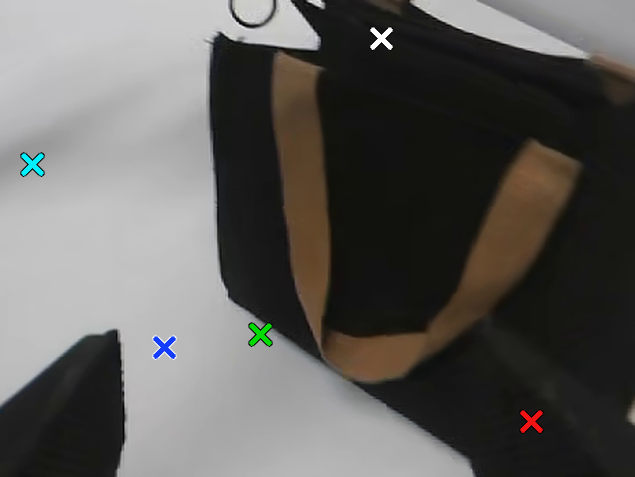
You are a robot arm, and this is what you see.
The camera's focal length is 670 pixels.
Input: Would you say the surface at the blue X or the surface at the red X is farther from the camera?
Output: surface at the blue X
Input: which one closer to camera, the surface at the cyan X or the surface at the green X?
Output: surface at the green X
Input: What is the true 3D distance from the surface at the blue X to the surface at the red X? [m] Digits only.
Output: 0.383
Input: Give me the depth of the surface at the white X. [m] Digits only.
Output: 0.340
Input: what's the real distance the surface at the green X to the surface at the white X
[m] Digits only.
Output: 0.210
